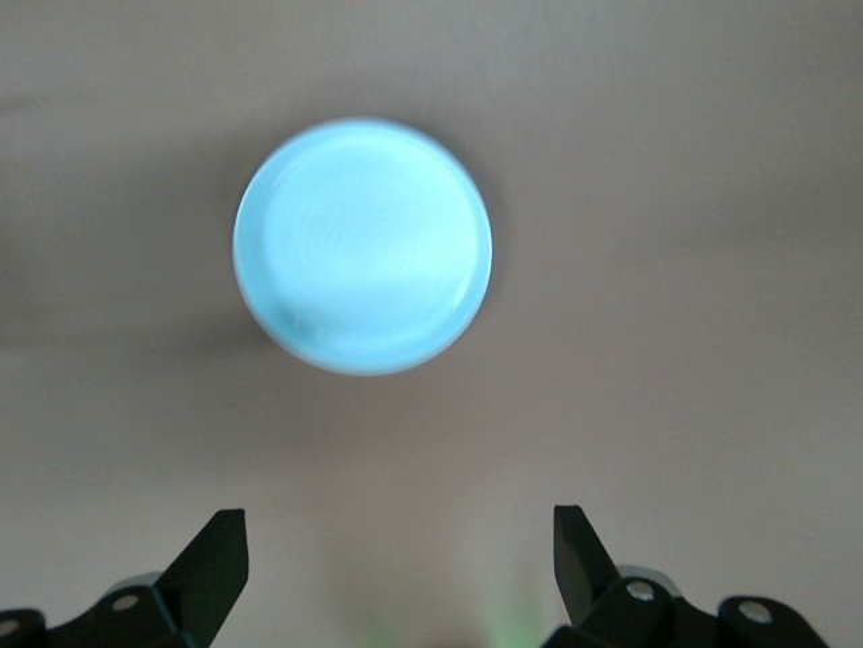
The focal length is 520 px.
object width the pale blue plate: 18.5 centimeters
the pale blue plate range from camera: 38.1 centimeters
